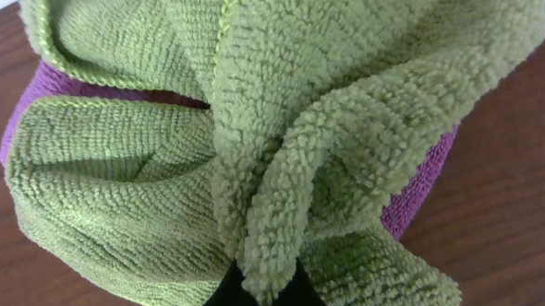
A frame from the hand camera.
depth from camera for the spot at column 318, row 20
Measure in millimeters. Around 78 millimeters.
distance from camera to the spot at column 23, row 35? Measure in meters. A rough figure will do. Somewhere near 0.17 meters.
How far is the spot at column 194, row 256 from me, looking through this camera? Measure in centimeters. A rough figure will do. Maybe 9 centimeters.
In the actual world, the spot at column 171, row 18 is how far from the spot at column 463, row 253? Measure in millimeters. Somewhere around 130 millimeters.
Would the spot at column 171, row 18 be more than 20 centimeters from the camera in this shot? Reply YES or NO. NO
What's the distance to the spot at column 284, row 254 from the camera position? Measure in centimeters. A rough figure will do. Roughly 7 centimeters from the viewpoint.
